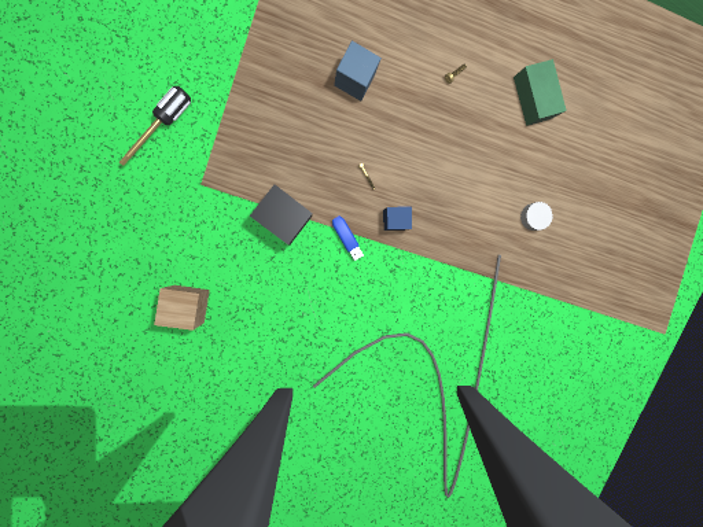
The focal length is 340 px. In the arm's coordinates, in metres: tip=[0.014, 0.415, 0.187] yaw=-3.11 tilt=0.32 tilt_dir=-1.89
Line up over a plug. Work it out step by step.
Plug: at (346, 238)
Going straight down, the gripper lands at: (331, 300)
Error right in the image ≈ 0.017 m
Error up in the image ≈ 0.071 m
Image right, in the arm's axes = (cos(yaw), sin(yaw)) = (cos(-3.11), sin(-3.11)) = (-1.000, -0.032)
Image up, in the arm's axes = (-sin(yaw), cos(yaw)) = (0.032, -1.000)
Move = error right × image right + error up × image up = 0.017 × (-1.000, -0.032) + 0.071 × (0.032, -1.000) = (-0.015, -0.072) m
New position = tip + move = (0.014, 0.415) + (-0.015, -0.072) = (-0.001, 0.343) m
Distance to move = √((-0.015)² + (-0.072)²) = 0.074 m
Lined up before moving (within 0.02 m)? 0.074 ≥ 0.02, so no
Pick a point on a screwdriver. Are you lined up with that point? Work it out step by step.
Screwdriver: at (164, 115)
Going straight down, the gripper lands at: (331, 300)
Error right in the image ≈ -0.172 m
Error up in the image ≈ 0.197 m
Image right, in the arm's axes = (cos(yaw), sin(yaw)) = (cos(-3.11), sin(-3.11)) = (-1.000, -0.032)
Image up, in the arm's axes = (-sin(yaw), cos(yaw)) = (0.032, -1.000)
Move = error right × image right + error up × image up = -0.172 × (-1.000, -0.032) + 0.197 × (0.032, -1.000) = (0.178, -0.191) m
New position = tip + move = (0.014, 0.415) + (0.178, -0.191) = (0.192, 0.224) m
Distance to move = √(0.178² + (-0.191)²) = 0.261 m
Lined up (within 0.02 m)? 0.261 ≥ 0.02, so no
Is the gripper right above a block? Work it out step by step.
Block: at (282, 214)
Going straight down, the gripper lands at: (331, 300)
Error right in the image ≈ -0.053 m
Error up in the image ≈ 0.095 m
Image right, in the arm's axes = (cos(yaw), sin(yaw)) = (cos(-3.11), sin(-3.11)) = (-1.000, -0.032)
Image up, in the arm's axes = (-sin(yaw), cos(yaw)) = (0.032, -1.000)
Move = error right × image right + error up × image up = -0.053 × (-1.000, -0.032) + 0.095 × (0.032, -1.000) = (0.056, -0.093) m
New position = tip + move = (0.014, 0.415) + (0.056, -0.093) = (0.070, 0.322) m
Distance to move = √(0.056² + (-0.093)²) = 0.109 m
Lined up (within 0.02 m)? 0.109 ≥ 0.02, so no
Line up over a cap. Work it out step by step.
Cap: at (536, 216)
Going straight down, the gripper lands at: (331, 300)
Error right in the image ≈ 0.246 m
Error up in the image ≈ 0.097 m
Image right, in the arm's axes = (cos(yaw), sin(yaw)) = (cos(-3.11), sin(-3.11)) = (-1.000, -0.032)
Image up, in the arm's axes = (-sin(yaw), cos(yaw)) = (0.032, -1.000)
Move = error right × image right + error up × image up = 0.246 × (-1.000, -0.032) + 0.097 × (0.032, -1.000) = (-0.243, -0.105) m
New position = tip + move = (0.014, 0.415) + (-0.243, -0.105) = (-0.229, 0.310) m
Distance to move = √((-0.243)² + (-0.105)²) = 0.265 m
Lined up before moving (within 0.02 m)? 0.265 ≥ 0.02, so no
